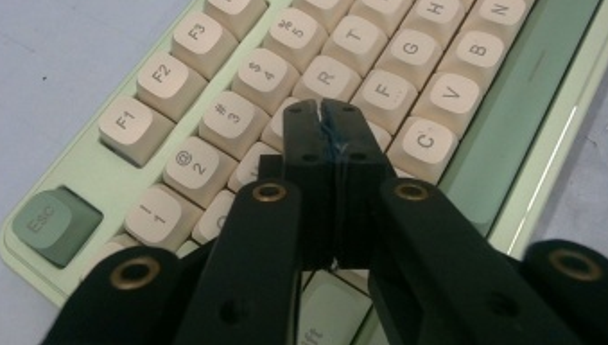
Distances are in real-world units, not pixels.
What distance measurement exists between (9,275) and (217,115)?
10.8 cm

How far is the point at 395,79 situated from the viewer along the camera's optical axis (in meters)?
0.12

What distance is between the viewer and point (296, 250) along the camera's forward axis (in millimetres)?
65

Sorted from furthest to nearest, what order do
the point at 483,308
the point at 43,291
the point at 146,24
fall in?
the point at 146,24
the point at 43,291
the point at 483,308

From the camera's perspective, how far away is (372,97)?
12.3cm

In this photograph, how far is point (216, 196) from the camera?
0.393 ft

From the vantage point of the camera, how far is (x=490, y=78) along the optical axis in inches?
4.95

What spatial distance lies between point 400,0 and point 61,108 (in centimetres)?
15.2

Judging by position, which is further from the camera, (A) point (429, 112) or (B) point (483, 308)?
(A) point (429, 112)

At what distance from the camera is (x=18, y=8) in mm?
199

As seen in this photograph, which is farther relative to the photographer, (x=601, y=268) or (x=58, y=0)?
(x=58, y=0)

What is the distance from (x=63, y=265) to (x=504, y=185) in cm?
13.4

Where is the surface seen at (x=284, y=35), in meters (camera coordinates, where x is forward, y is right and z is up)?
(0.130, -0.007, 0.046)

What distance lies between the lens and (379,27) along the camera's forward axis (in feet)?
0.44

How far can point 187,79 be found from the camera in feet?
0.41

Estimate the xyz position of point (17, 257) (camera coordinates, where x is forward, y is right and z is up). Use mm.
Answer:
(119, -89, -26)

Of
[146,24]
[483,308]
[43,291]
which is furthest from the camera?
[146,24]

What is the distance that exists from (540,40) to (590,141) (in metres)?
0.04

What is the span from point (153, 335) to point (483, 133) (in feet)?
0.34

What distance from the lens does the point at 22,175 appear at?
16.4 centimetres

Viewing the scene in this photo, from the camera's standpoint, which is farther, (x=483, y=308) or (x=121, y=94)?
(x=121, y=94)

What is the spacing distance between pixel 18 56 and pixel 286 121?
168mm

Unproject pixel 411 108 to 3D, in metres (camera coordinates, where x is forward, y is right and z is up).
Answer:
(0.128, 0.035, 0.021)
